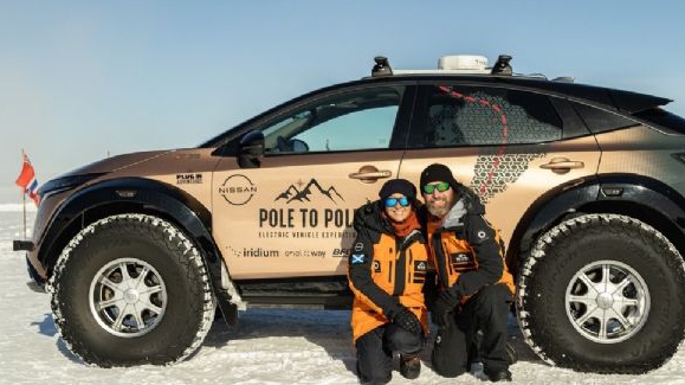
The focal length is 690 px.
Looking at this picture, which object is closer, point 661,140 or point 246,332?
point 661,140

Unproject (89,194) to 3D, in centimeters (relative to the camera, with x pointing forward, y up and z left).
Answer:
(432, -1, 158)

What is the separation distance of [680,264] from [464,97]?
5.14 ft

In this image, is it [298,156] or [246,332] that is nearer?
[298,156]

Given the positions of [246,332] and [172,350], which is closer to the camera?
[172,350]

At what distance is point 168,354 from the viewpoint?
4.18m

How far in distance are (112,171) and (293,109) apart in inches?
48.3

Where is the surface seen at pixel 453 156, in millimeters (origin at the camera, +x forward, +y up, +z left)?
(4117, 211, -663)

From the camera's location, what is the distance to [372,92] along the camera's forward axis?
14.5 ft

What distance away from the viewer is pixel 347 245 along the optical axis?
13.5 feet

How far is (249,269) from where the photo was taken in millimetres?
4224

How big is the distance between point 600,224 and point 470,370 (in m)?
1.14

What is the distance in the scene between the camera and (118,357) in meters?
4.19

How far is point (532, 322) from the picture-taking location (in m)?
3.97

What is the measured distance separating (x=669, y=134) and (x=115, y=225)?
11.0ft

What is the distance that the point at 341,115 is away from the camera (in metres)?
4.44

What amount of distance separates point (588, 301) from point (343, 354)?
1.59 meters

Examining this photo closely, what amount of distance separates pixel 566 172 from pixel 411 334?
1.30 meters

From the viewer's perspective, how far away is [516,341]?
15.8 feet

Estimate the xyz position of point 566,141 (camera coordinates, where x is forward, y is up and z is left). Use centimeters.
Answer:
(409, 30, -133)

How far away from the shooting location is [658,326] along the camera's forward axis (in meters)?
3.83
